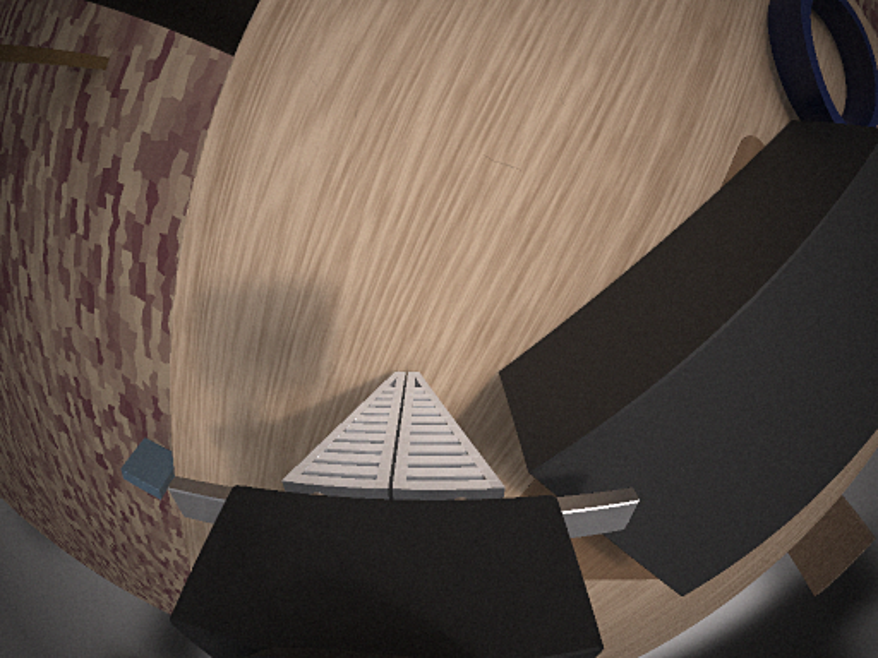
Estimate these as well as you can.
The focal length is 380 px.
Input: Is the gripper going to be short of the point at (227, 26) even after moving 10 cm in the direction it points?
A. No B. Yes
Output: B. Yes
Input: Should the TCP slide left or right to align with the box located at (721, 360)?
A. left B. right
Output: B. right
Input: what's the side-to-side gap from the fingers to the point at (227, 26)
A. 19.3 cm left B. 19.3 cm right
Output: A. 19.3 cm left
